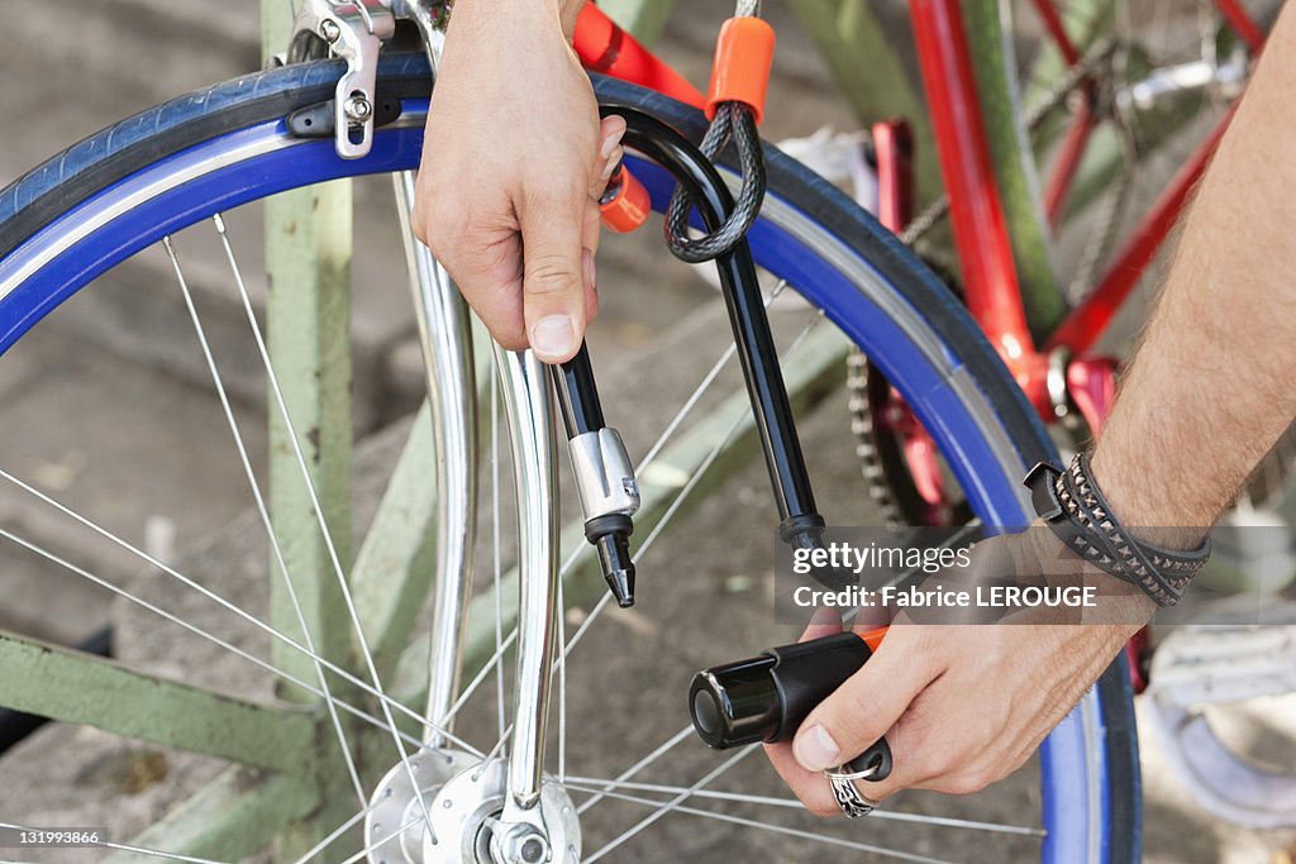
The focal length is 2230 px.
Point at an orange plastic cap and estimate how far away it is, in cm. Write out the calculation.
Location: (742, 65)
Endpoints: (714, 118), (752, 18)
Size in the image = sqrt((752 - 714)^2 + (118 - 18)^2) = 107 px
Actual size: about 4.0 cm
Distance from the camera = focal length * actual size / size in the image = 2230 * 4.0 / 107 = 83.4 cm
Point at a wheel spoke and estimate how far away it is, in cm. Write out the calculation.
Location: (318, 515)
Endpoints: (214, 219), (427, 820)
Size in the image = sqrt((427 - 214)^2 + (820 - 219)^2) = 638 px
Actual size: about 28.3 cm
Distance from the camera = focal length * actual size / size in the image = 2230 * 28.3 / 638 = 98.9 cm
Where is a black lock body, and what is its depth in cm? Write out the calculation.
Location: (776, 695)
Endpoints: (691, 707), (870, 655)
Size in the image = sqrt((870 - 691)^2 + (707 - 655)^2) = 186 px
Actual size: about 6.7 cm
Distance from the camera = focal length * actual size / size in the image = 2230 * 6.7 / 186 = 80.3 cm
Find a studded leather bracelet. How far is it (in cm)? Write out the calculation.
Location: (1108, 534)
Endpoints: (1027, 475), (1183, 588)
Size in the image = sqrt((1183 - 1027)^2 + (588 - 475)^2) = 193 px
Actual size: about 7.1 cm
Distance from the camera = focal length * actual size / size in the image = 2230 * 7.1 / 193 = 82.0 cm
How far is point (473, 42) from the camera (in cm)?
79.5
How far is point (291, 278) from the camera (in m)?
1.047
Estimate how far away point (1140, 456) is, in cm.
79.6
